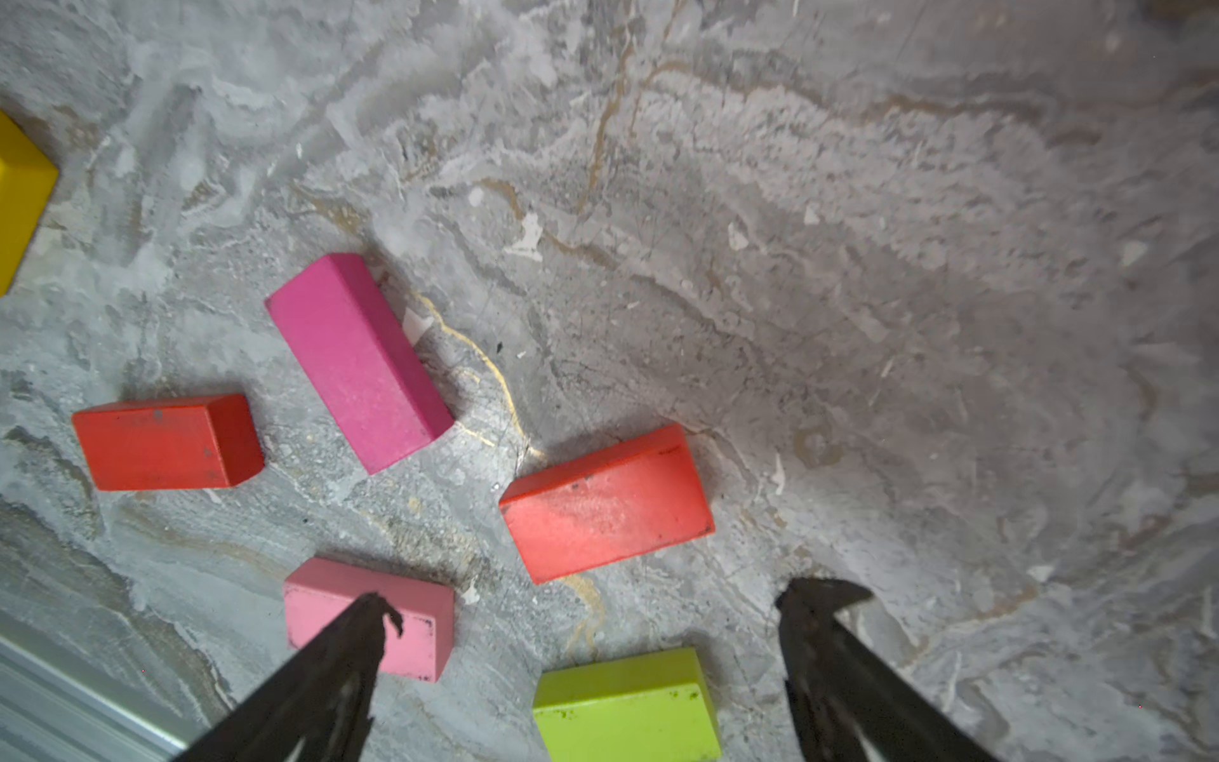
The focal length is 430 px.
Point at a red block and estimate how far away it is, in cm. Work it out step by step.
Position in the image: (611, 506)
Opposite edges: (514, 541), (698, 476)
Size in pixels = √((698 − 514)² + (541 − 476)²) = 195 px
Real size ≈ 6.0 cm
Depth = focal length × real size / size in pixels = 430 × 6.0 / 195 = 13.2 cm
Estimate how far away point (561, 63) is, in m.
0.115
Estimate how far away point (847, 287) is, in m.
0.117
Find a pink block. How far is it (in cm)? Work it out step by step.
Position in the image: (336, 321)
Opposite edges: (315, 387), (404, 333)
Size in pixels = √((404 − 315)² + (387 − 333)²) = 104 px
Real size ≈ 3.0 cm
Depth = focal length × real size / size in pixels = 430 × 3.0 / 104 = 12.4 cm
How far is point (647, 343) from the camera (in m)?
0.129
